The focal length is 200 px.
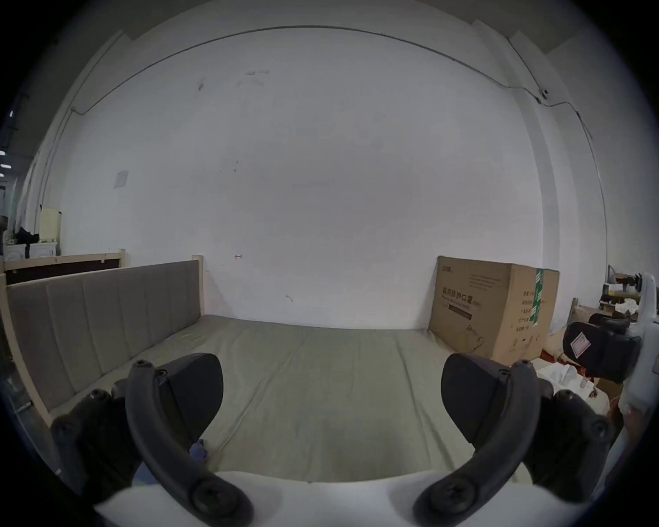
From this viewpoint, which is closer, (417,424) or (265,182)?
(417,424)

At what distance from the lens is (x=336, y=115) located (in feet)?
3.516

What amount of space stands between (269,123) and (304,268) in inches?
38.43

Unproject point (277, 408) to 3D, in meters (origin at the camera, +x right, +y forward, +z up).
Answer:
(-0.151, 0.463, -0.417)

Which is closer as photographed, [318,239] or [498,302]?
[498,302]

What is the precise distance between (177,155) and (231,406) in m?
1.565

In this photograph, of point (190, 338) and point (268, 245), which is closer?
point (190, 338)

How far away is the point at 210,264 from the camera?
43.62 inches

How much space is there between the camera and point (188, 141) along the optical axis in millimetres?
1021

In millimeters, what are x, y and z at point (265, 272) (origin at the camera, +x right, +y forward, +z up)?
(-375, 1130, -53)

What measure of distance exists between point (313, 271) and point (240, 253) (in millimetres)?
449

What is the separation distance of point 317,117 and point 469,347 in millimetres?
1589

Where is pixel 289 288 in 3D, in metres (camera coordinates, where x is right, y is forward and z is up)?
(-0.234, 1.143, -0.145)

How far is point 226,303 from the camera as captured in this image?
1131 mm

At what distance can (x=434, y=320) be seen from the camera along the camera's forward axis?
1146 mm

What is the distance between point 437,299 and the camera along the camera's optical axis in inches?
44.96

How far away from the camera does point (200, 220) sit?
3.548 ft

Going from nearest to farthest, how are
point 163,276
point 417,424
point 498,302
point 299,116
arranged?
point 417,424 → point 498,302 → point 163,276 → point 299,116

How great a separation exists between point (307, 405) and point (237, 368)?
310mm

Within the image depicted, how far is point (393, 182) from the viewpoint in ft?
3.689

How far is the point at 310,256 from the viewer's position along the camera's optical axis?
1135 millimetres

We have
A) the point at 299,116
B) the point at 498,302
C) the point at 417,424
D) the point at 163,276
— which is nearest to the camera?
the point at 417,424

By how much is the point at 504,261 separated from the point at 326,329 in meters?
1.494
